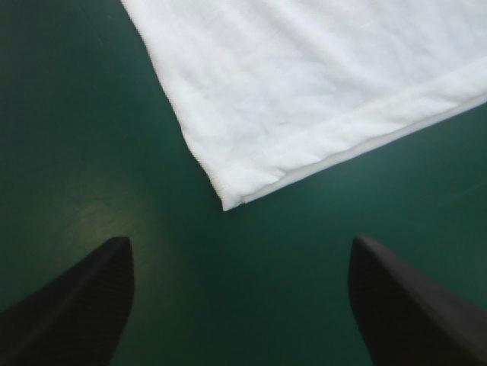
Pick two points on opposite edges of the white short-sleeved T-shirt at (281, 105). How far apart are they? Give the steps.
Actual size: about 17.0 cm
Endpoints: (172, 105), (478, 105)
Size in pixels = 478 - 172 = 306 px
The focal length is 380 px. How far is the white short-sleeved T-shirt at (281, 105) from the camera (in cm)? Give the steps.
Distance from the camera = focal length * actual size / size in pixels = 380 * 17.0 / 306 = 21.1 cm
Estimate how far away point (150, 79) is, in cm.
21.1
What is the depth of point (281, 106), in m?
0.21
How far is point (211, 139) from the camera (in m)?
0.20
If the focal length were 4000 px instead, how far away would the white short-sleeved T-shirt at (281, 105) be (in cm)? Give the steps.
Distance from the camera = focal length * actual size / size in pixels = 4000 * 17.0 / 306 = 222.2 cm
